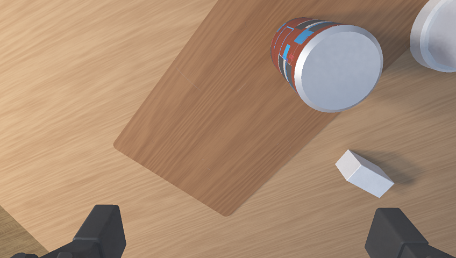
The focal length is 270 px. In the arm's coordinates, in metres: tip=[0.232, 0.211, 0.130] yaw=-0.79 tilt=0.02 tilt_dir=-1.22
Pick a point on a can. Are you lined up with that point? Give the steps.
Can: pixel (327, 62)
Where the gripper would land: (231, 84)
Gap right in the image ≈ 0.065 m
Gap up in the image ≈ 0.051 m
Image right, in the arm's axes = (cos(yaw), sin(yaw)) = (cos(-0.79), sin(-0.79)) = (0.704, -0.710)
Image up, in the arm's axes = (-sin(yaw), cos(yaw)) = (0.710, 0.704)
Move = gap right × image right + gap up × image up = 0.065 × (0.704, -0.710) + 0.051 × (0.710, 0.704) = (0.082, -0.010) m
New position = tip + move = (0.232, 0.211) + (0.082, -0.010) = (0.314, 0.201) m
Length of the move = √(0.082² + (-0.010)²) = 0.083 m
Lined up (within 0.02 m)? 0.083 ≥ 0.02, so no
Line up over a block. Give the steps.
Block: pixel (364, 173)
Where the gripper would land: (231, 84)
Gap right in the image ≈ 0.169 m
Gap up in the image ≈ -0.103 m
Image right, in the arm's axes = (cos(yaw), sin(yaw)) = (cos(-0.79), sin(-0.79)) = (0.704, -0.710)
Image up, in the arm's axes = (-sin(yaw), cos(yaw)) = (0.710, 0.704)
Move = gap right × image right + gap up × image up = 0.169 × (0.704, -0.710) + (-0.103) × (0.710, 0.704) = (0.046, -0.193) m
New position = tip + move = (0.232, 0.211) + (0.046, -0.193) = (0.278, 0.018) m
Length of the move = √(0.046² + (-0.193)²) = 0.198 m
Lined up to begin with (within 0.02 m)? 0.198 ≥ 0.02, so no
